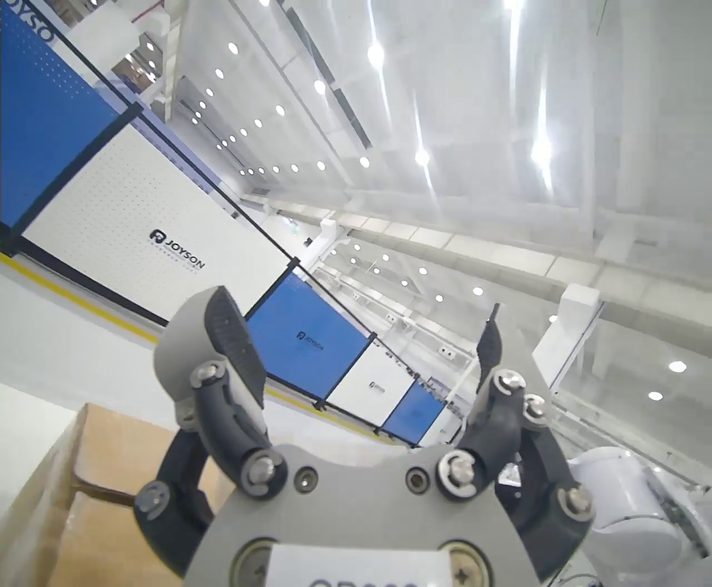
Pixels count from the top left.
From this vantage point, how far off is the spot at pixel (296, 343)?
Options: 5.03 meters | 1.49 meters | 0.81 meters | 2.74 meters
2.74 meters

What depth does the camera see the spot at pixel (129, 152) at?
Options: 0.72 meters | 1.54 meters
1.54 meters

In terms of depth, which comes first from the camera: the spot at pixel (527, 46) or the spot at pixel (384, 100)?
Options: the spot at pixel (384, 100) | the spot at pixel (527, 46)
the spot at pixel (527, 46)

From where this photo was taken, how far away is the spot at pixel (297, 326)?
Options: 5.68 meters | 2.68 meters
2.68 meters

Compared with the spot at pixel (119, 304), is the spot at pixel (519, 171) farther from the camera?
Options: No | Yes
Yes

